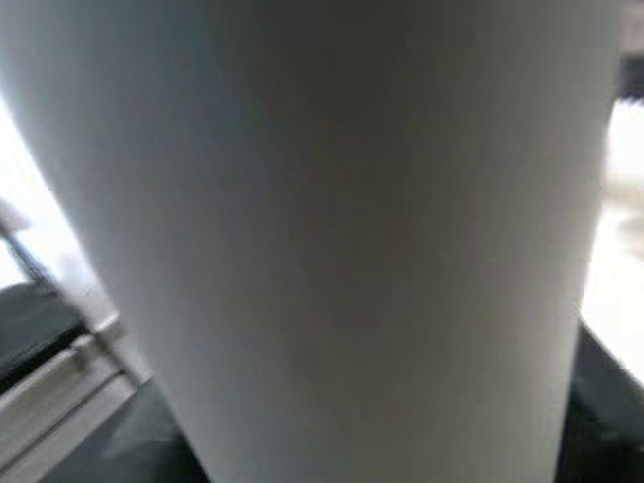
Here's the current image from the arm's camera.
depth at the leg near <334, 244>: 4 centimetres.
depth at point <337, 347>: 5 centimetres.
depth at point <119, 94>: 4 centimetres.
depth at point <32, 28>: 4 centimetres.
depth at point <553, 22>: 4 centimetres.
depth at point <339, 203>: 4 centimetres.
